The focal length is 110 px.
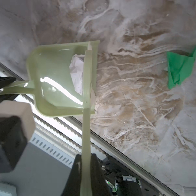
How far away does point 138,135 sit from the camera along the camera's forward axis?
26.4 cm

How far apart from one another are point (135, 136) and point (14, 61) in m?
0.296

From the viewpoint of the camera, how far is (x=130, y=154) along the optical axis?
0.289 meters

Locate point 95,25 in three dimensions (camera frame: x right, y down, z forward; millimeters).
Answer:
(-6, -108, 173)

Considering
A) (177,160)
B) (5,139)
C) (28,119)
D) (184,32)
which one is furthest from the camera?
(177,160)

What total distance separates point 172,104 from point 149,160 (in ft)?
0.501

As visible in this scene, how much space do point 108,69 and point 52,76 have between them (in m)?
0.104

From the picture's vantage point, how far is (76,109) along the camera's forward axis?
0.227m

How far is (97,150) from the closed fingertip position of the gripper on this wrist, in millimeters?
208

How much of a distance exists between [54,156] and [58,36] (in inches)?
11.23

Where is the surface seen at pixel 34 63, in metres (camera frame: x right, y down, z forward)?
(-0.106, -0.053, 0.170)

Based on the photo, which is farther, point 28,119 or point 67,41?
point 67,41

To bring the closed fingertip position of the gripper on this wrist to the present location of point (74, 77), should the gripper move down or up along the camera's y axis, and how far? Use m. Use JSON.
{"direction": "up", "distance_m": 0.081}

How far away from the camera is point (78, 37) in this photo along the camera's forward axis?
0.180 meters

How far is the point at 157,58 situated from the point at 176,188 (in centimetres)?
35.9

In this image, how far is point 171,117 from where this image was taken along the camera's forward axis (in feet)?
0.797

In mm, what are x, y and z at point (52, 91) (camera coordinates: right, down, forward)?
(-89, -12, 205)

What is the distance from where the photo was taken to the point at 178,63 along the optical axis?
0.607 feet

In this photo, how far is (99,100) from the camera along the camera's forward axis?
0.228m

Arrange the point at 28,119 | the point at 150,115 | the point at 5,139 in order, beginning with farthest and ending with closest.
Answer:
the point at 150,115 > the point at 28,119 > the point at 5,139

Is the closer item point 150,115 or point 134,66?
point 134,66

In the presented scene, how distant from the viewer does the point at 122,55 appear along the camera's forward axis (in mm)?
193

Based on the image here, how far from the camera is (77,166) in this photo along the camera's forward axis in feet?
0.249

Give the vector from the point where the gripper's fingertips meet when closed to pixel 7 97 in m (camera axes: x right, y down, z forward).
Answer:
(-0.123, -0.050, 0.055)

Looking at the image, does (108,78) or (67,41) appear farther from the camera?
(108,78)

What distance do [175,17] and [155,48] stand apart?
4.2 cm

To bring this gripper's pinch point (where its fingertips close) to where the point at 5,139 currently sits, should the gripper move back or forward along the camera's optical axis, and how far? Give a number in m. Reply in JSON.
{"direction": "back", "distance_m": 0.029}
